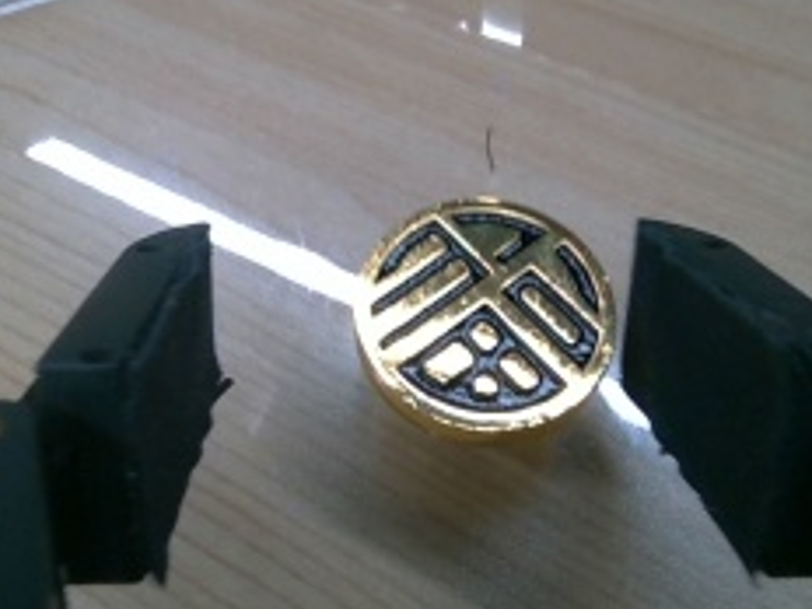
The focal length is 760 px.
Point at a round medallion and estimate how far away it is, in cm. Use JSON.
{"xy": [484, 306], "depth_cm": 11.0}
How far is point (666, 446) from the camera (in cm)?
8.6
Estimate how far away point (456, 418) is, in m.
0.102
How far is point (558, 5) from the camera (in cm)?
16.6
